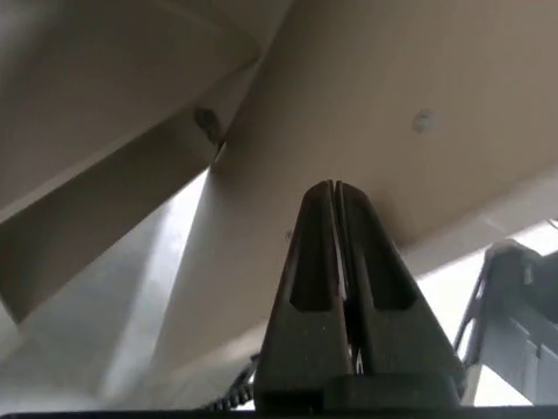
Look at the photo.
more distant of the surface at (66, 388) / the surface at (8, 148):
the surface at (66, 388)
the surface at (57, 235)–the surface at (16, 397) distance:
9.7 inches
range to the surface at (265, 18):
19.3 inches
